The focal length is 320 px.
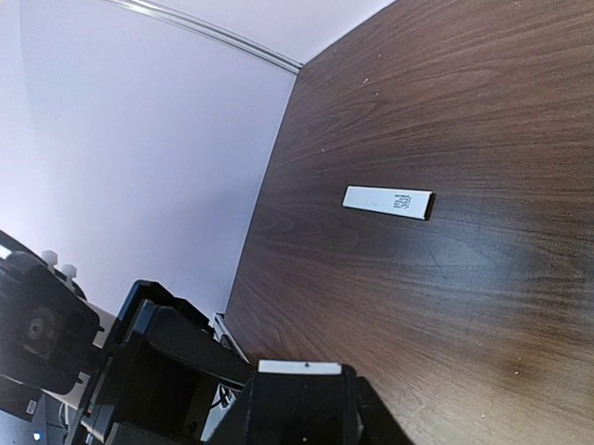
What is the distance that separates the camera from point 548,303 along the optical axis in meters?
0.169

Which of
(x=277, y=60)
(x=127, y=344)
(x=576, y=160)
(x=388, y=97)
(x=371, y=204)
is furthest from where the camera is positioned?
(x=277, y=60)

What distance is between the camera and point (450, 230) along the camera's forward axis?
268 mm

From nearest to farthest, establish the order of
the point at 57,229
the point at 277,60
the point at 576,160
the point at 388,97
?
the point at 576,160, the point at 388,97, the point at 57,229, the point at 277,60

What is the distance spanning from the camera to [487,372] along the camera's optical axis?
7.58 inches

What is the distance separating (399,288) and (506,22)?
311 millimetres

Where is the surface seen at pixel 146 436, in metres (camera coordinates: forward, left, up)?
(0.093, 0.057, -0.081)

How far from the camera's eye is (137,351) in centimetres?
11.6

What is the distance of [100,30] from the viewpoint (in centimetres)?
62.4

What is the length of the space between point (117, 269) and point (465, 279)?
0.748 meters

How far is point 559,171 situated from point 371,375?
258mm

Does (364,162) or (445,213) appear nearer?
(445,213)

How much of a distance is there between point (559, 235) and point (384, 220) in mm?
202

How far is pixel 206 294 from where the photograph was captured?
0.796m

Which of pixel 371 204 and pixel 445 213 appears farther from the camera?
pixel 371 204

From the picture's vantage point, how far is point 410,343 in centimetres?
26.9

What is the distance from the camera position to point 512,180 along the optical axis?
0.723 ft

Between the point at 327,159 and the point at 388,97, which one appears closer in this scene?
the point at 388,97

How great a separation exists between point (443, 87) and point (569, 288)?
0.255 meters

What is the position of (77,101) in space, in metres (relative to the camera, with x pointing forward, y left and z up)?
(0.625, 0.544, 0.299)

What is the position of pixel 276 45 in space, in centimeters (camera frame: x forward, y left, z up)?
(77.6, 5.6, 47.8)

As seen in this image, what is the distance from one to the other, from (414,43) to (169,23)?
2.178 ft

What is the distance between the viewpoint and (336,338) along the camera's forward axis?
0.367 m
